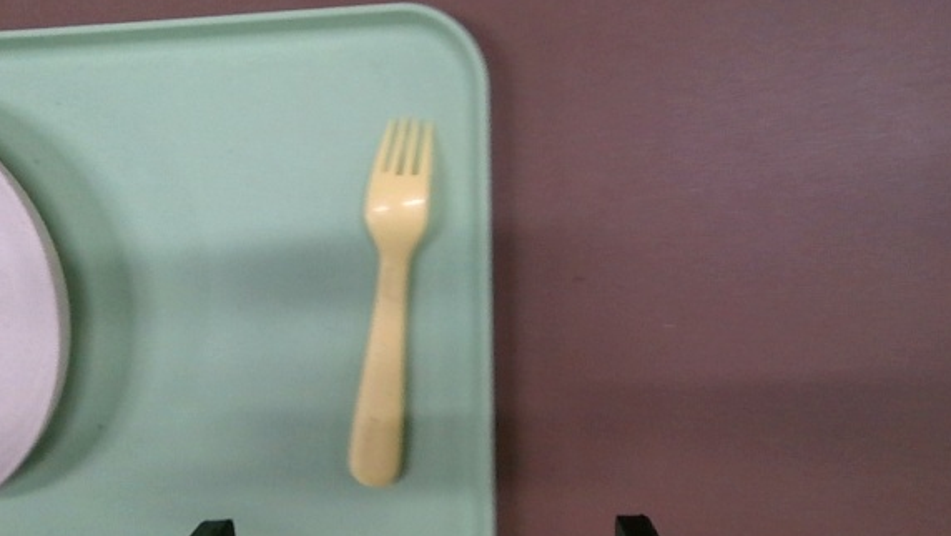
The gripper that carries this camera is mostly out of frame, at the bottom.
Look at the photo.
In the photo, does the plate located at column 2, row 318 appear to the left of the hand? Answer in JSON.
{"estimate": true}
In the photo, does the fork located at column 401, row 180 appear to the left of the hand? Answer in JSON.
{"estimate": true}
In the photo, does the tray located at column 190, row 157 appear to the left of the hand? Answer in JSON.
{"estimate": true}
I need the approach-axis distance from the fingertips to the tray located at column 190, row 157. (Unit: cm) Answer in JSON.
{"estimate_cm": 13}
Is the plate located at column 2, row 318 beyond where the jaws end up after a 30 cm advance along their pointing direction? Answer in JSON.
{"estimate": false}
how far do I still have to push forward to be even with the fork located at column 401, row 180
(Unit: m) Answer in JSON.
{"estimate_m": 0.11}
